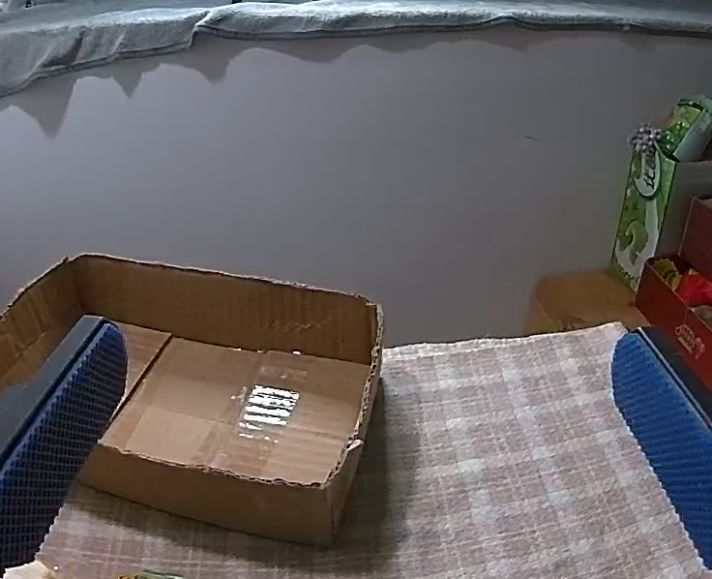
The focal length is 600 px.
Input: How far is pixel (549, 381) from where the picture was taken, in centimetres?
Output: Close to 42.3cm.
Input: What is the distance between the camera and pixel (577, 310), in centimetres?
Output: Roughly 90.5cm from the viewpoint.
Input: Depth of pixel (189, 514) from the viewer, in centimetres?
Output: Looks like 32.0cm.
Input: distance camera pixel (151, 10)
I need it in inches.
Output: That's 28.0in.
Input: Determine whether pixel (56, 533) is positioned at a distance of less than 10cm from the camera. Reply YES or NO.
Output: NO
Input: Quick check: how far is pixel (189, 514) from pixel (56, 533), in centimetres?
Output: Roughly 8.5cm in a straight line.
